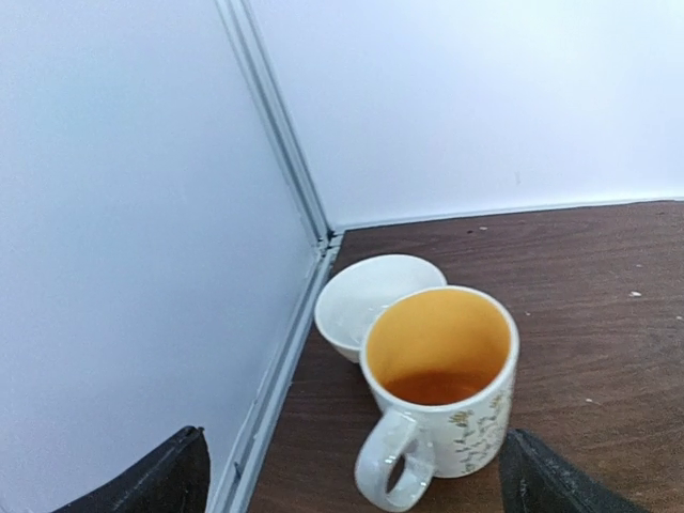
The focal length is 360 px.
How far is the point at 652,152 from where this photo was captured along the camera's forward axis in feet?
1.219

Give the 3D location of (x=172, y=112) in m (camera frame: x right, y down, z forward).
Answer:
(-0.174, -0.150, 0.299)

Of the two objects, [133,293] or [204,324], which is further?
[204,324]

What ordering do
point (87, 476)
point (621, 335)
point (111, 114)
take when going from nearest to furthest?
1. point (87, 476)
2. point (111, 114)
3. point (621, 335)

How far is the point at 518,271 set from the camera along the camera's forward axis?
1.230ft

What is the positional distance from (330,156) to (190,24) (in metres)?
0.270

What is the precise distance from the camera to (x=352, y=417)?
29.7 cm

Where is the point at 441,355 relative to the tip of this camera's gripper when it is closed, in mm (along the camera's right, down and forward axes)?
(64, 10, 153)

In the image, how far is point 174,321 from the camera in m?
0.290

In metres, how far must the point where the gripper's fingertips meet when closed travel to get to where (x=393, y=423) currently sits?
0.084

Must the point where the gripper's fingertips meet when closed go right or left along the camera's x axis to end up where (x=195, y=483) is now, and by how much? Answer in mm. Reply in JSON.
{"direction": "left", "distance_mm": 45}

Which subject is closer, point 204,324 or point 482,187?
point 204,324

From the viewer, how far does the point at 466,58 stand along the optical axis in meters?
0.378

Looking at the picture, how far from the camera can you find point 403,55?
0.394m

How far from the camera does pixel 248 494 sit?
0.257m

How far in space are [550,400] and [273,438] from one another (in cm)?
24.5

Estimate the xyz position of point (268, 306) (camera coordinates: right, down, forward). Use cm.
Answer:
(-10.2, 4.7, 43.4)

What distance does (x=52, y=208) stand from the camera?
184mm

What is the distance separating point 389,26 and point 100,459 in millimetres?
525

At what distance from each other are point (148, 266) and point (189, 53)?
23.5 cm

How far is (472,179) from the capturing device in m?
0.480

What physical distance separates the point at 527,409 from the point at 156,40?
47.4 cm

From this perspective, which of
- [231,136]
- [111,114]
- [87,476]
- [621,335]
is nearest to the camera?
[87,476]

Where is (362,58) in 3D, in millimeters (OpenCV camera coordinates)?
(15, -267, 407)

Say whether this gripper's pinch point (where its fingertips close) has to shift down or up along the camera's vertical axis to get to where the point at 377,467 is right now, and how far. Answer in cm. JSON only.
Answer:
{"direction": "down", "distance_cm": 4.8}

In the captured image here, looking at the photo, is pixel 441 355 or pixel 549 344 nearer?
pixel 441 355

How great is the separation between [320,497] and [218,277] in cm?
23.4
